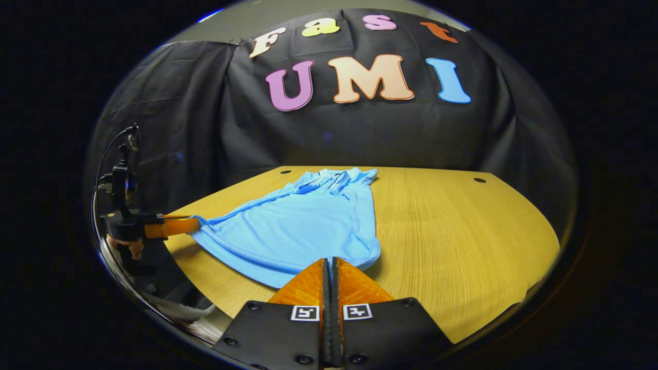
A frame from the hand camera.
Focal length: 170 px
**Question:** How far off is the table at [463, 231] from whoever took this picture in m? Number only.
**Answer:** 0.211

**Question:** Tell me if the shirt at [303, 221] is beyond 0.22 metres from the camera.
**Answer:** Yes

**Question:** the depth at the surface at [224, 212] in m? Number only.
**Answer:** 0.384

